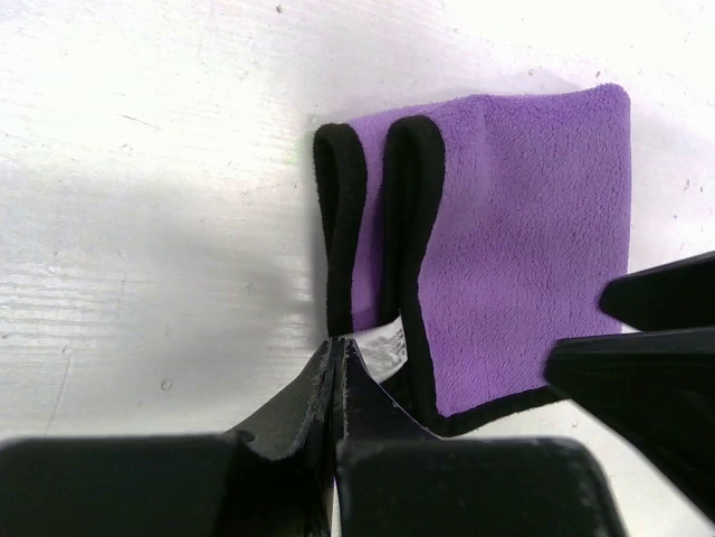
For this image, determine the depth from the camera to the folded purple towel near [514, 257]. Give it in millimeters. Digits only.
194

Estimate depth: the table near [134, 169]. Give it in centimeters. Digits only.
14.6

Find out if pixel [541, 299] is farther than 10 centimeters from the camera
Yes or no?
yes

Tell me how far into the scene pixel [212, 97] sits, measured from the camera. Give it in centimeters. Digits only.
15.1

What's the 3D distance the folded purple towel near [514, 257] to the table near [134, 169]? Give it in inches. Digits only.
6.1

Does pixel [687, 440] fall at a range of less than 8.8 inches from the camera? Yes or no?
yes

